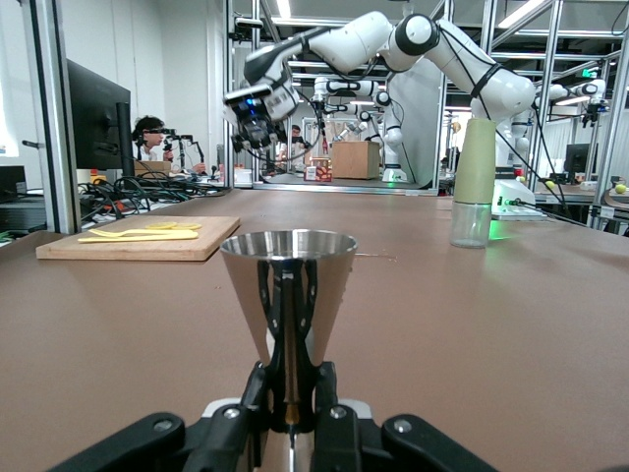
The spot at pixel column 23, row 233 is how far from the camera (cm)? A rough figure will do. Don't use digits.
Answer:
Seventy centimetres
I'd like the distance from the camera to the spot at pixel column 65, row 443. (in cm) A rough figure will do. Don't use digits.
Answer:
Twenty centimetres
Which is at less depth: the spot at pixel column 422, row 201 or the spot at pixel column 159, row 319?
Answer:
The spot at pixel column 159, row 319
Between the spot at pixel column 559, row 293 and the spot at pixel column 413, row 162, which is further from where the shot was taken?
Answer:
The spot at pixel column 413, row 162
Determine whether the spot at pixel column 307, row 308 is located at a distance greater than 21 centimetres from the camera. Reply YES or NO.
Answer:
NO
